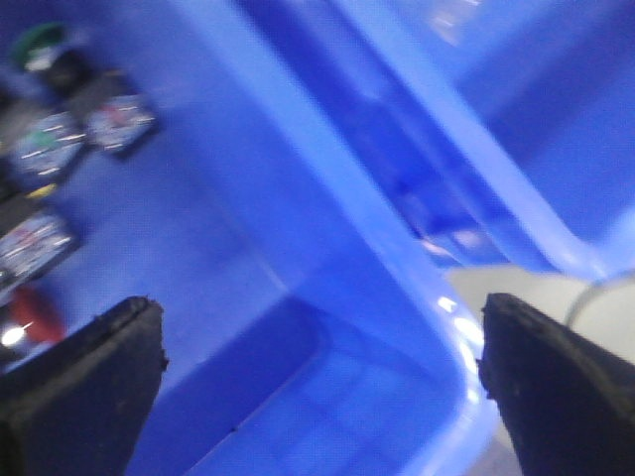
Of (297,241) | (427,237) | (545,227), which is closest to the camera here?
(545,227)

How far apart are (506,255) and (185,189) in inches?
7.52

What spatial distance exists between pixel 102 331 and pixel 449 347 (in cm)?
11.5

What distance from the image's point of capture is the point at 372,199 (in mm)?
169

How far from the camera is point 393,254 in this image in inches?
6.57

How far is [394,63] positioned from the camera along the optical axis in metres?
0.180

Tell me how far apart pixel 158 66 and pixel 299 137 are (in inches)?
4.15

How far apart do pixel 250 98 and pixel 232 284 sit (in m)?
0.155

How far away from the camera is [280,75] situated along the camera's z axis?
6.68 inches

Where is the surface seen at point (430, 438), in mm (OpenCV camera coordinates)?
(40, 79, 177)

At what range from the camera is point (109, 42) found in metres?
0.266

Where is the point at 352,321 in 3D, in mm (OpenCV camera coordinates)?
(17, 50, 238)

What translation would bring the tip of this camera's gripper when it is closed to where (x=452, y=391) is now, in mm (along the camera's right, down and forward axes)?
(49, 29, 60)

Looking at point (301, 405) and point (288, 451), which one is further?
point (301, 405)

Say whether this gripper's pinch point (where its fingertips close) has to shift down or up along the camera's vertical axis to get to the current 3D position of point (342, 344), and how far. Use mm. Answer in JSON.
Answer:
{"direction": "down", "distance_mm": 39}

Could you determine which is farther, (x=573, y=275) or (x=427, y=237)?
(x=427, y=237)

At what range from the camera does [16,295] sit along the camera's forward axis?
0.259 m

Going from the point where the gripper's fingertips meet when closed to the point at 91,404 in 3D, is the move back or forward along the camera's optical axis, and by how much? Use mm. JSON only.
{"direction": "back", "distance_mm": 31}

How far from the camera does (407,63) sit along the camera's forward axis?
7.13 inches

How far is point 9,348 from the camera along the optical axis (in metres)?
0.257

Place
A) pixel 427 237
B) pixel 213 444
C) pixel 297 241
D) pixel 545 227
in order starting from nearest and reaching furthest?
1. pixel 545 227
2. pixel 297 241
3. pixel 427 237
4. pixel 213 444

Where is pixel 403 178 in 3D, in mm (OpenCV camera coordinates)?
(42, -20, 239)

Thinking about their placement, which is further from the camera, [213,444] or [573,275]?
[213,444]

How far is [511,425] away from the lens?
0.103m

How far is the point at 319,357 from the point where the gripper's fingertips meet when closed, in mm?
197

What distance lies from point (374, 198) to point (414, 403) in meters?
0.088

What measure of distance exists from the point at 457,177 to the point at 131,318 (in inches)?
5.63
